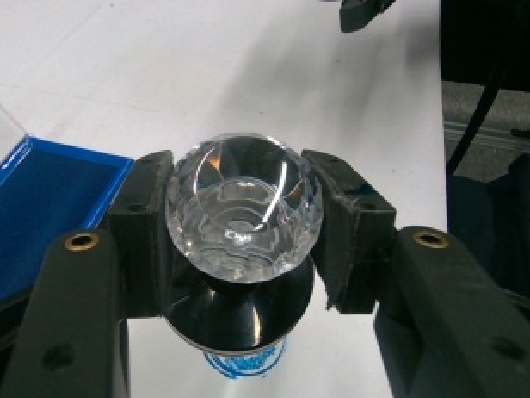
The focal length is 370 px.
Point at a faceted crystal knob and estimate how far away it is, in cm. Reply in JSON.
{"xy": [265, 236], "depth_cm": 9.0}
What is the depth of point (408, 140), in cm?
26.3
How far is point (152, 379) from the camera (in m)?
0.175
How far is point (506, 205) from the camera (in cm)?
29.7
